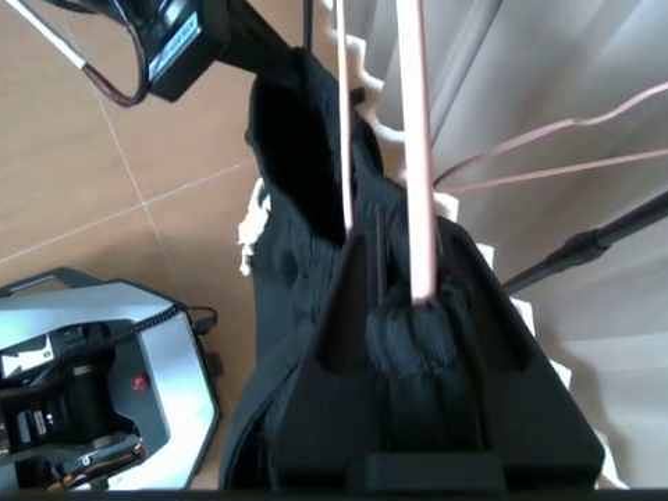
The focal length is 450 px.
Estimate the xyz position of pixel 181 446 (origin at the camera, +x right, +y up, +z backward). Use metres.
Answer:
(-0.307, -0.397, -0.936)

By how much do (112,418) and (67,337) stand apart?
0.626ft

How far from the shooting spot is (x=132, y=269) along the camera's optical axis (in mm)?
1214

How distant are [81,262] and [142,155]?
329 mm

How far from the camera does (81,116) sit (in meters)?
1.314

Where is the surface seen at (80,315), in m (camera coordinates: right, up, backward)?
(-0.523, -0.134, -0.973)

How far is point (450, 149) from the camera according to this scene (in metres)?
1.182

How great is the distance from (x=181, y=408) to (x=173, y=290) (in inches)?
13.88

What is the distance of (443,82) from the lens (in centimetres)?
101.3

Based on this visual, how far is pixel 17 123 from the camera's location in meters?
1.299

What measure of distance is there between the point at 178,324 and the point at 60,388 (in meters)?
0.253

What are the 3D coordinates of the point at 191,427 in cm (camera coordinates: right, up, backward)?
(-29.0, -36.4, -94.3)

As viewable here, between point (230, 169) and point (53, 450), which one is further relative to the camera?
point (230, 169)

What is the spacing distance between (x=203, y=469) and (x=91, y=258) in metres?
0.607

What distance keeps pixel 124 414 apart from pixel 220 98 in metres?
0.880

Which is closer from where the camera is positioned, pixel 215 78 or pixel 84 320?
pixel 84 320

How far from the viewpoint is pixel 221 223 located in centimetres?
125.4

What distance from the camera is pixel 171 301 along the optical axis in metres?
1.000

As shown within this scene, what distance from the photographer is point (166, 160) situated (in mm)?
1294

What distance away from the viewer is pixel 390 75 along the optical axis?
3.929 ft
